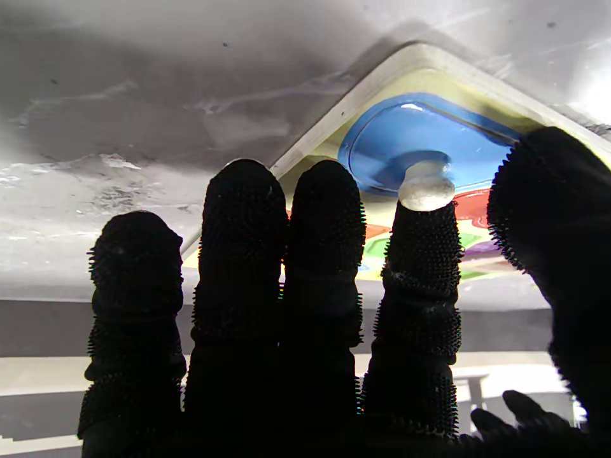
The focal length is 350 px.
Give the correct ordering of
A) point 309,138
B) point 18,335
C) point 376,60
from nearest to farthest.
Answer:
point 376,60, point 309,138, point 18,335

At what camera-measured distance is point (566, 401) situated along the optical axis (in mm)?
925

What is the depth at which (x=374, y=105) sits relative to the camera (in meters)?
0.071

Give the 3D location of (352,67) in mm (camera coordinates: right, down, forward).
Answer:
(8, -29, 63)

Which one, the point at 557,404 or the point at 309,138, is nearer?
the point at 309,138

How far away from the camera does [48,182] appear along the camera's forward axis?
0.103 meters

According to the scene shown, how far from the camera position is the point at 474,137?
0.082 metres

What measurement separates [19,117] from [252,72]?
52mm

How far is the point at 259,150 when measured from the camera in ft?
0.297

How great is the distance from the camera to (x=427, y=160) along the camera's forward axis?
0.090m

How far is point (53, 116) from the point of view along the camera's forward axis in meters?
0.073

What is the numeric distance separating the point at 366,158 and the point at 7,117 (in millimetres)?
81

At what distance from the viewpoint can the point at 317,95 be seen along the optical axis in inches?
2.77

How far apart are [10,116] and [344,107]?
2.78 inches

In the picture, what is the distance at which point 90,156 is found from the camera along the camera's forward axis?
0.090m

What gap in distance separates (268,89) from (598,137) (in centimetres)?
8.5

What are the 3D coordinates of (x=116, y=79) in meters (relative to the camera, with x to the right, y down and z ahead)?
(-0.035, -0.028, 0.064)

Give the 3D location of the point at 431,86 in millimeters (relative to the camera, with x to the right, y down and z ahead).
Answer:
(23, -27, 66)

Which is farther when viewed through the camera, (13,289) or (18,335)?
(18,335)

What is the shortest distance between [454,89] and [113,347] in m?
0.098

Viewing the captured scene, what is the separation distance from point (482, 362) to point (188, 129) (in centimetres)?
90.5

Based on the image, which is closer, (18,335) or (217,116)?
(217,116)

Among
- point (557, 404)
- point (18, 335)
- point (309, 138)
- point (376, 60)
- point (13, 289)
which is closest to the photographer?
point (376, 60)
